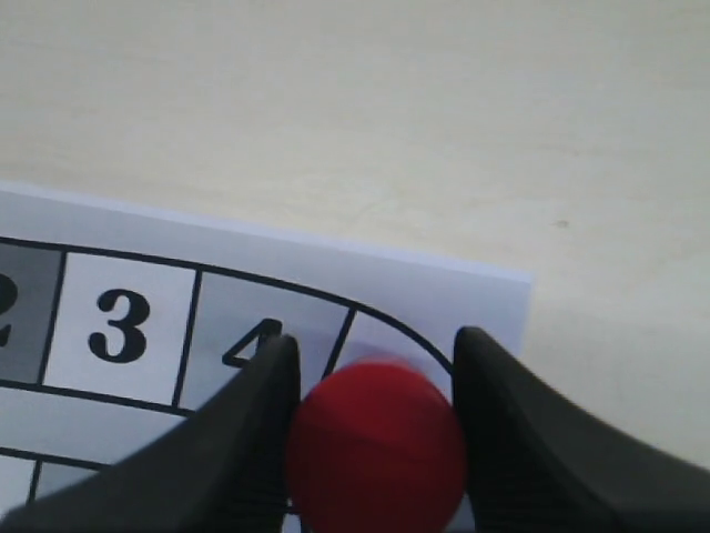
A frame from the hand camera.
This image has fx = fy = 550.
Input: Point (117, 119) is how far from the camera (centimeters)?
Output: About 18.4 cm.
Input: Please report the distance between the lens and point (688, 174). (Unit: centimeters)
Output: The depth is 16.7 cm.
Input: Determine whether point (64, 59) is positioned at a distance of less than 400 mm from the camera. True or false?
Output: True.
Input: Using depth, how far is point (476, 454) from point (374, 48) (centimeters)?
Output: Close to 13.0 cm.
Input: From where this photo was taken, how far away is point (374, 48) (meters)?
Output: I'd say 0.180 m.
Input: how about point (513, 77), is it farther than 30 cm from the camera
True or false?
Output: False.
